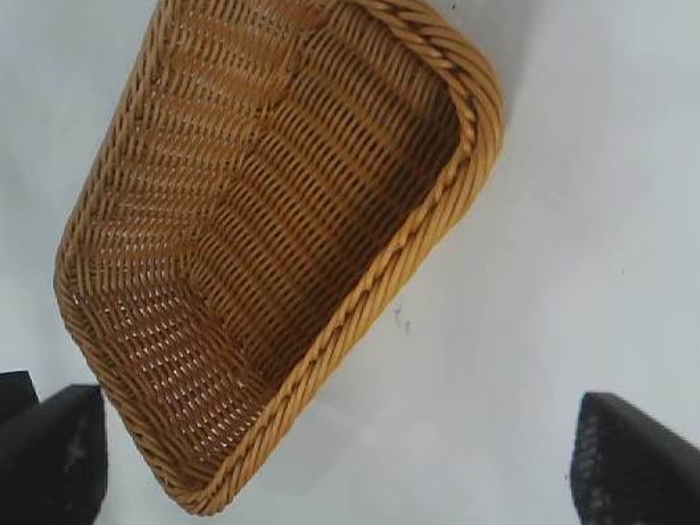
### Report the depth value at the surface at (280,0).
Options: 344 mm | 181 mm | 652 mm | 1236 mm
344 mm

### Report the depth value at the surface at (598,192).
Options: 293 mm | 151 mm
293 mm

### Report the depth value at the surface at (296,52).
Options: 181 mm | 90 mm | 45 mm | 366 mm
366 mm

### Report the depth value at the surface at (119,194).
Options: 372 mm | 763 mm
372 mm

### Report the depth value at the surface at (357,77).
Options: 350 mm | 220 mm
350 mm

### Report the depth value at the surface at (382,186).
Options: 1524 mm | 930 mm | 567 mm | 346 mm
346 mm

